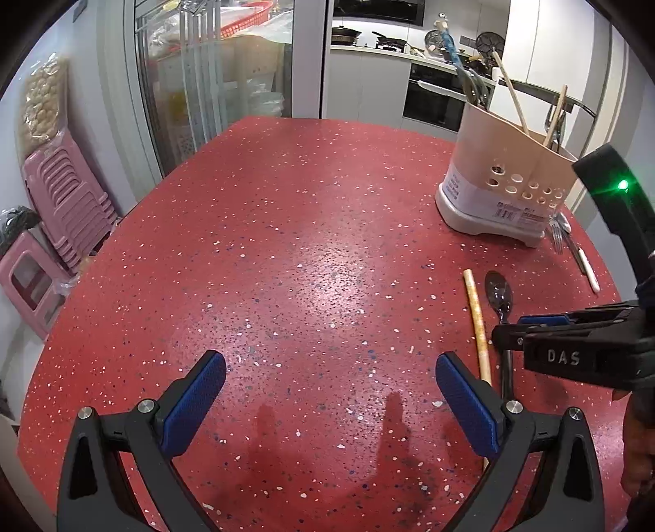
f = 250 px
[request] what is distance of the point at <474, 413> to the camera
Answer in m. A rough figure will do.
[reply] 0.07 metres
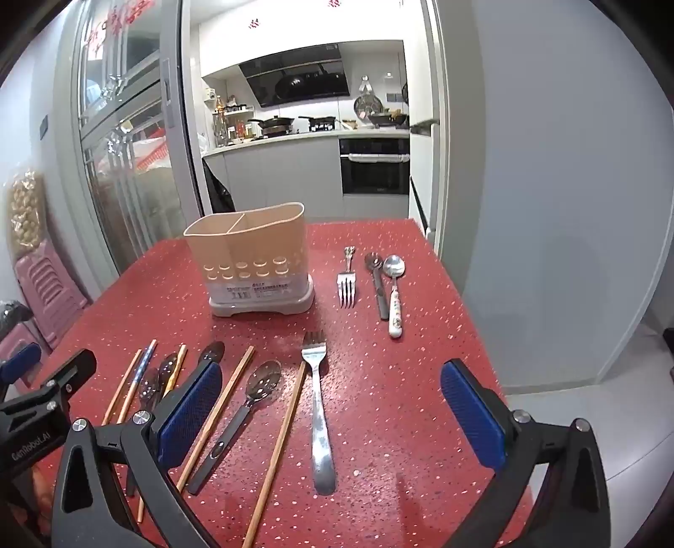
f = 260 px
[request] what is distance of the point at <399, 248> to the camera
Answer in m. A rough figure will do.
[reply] 0.49 metres
